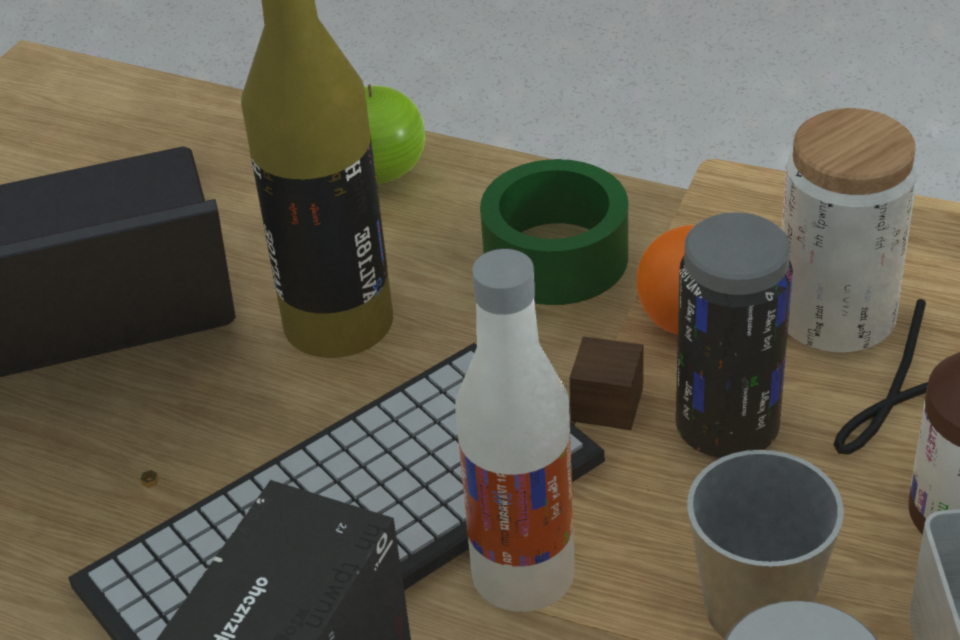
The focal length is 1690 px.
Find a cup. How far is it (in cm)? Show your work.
Position in the image: (761, 526)
Endpoints: (695, 551), (841, 525)
Apparent size = √((841 − 695)² + (551 − 525)²) = 148 px
Actual size ≈ 7.7 cm
Depth = focal length × actual size ÷ apparent size = 1690 × 7.7 ÷ 148 = 87.9 cm
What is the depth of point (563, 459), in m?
0.896
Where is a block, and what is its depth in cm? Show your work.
Position in the image: (606, 383)
Endpoints: (600, 425), (612, 340)
Apparent size = √((612 − 600)² + (425 − 340)²) = 86 px
Actual size ≈ 5.4 cm
Depth = focal length × actual size ÷ apparent size = 1690 × 5.4 ÷ 86 = 106.1 cm
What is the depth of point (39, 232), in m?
1.228
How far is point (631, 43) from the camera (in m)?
2.518
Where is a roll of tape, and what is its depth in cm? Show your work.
Position in the image: (562, 203)
Endpoints: (482, 231), (628, 231)
Apparent size = 628 − 482 = 146 px
Actual size ≈ 9.9 cm
Depth = focal length × actual size ÷ apparent size = 1690 × 9.9 ÷ 146 = 114.6 cm
